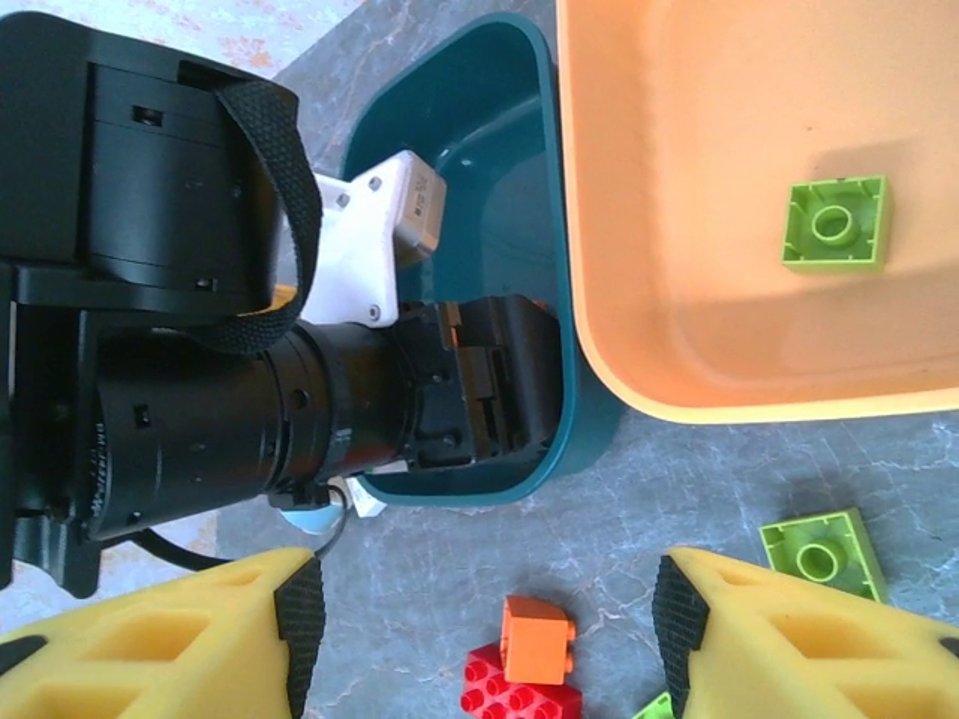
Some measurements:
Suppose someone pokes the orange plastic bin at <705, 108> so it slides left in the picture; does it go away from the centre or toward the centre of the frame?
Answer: Toward the centre
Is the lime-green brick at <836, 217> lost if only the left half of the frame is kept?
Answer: Yes
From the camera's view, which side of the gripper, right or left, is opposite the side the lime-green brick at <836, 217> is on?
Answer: Left
